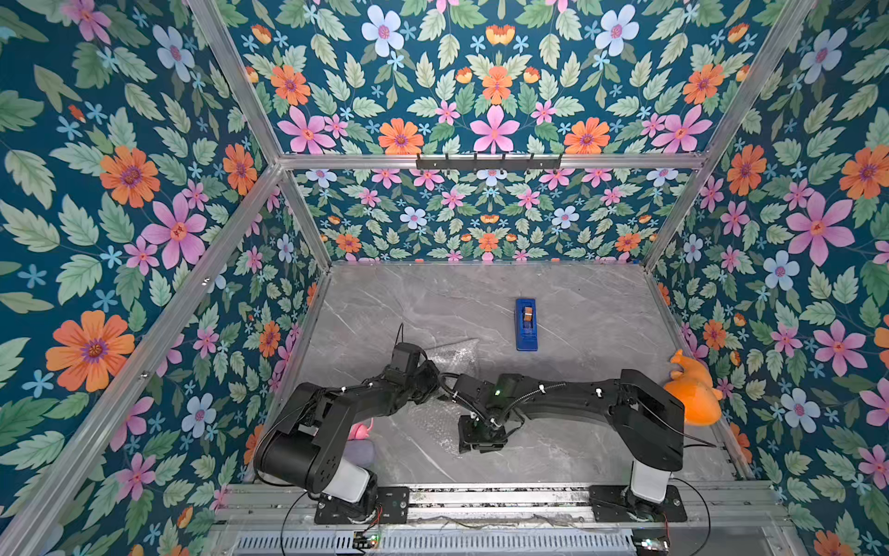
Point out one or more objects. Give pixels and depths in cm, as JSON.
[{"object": "blue tape dispenser", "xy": [525, 308], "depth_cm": 101.1}]
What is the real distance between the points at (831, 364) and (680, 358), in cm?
33.6
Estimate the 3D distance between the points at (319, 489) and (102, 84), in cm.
69.4
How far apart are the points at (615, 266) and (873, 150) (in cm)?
68.7
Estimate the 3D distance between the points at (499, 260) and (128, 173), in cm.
97.0
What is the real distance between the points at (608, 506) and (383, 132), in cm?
104.3
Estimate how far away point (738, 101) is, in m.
0.826
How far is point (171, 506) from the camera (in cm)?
64.1
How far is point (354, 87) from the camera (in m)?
0.811
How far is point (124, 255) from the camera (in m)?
0.557
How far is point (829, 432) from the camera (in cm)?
65.6
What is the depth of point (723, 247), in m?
0.920
